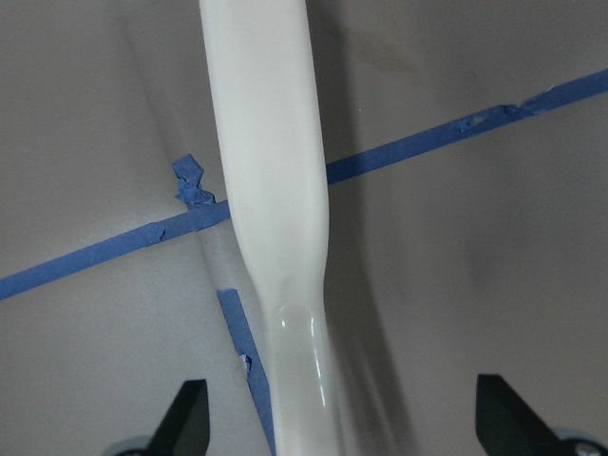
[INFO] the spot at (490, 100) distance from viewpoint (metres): 0.21
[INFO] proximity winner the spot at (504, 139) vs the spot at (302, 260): spot at (302, 260)
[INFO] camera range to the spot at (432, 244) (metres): 0.21
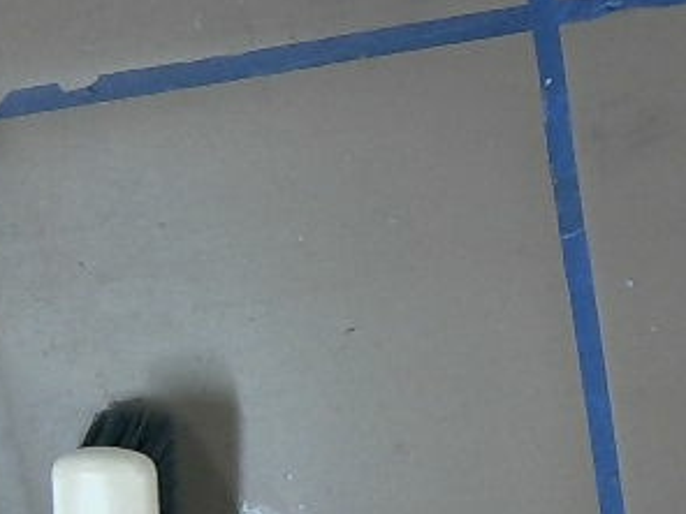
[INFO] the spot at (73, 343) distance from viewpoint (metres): 0.45
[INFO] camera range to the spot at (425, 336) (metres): 0.43
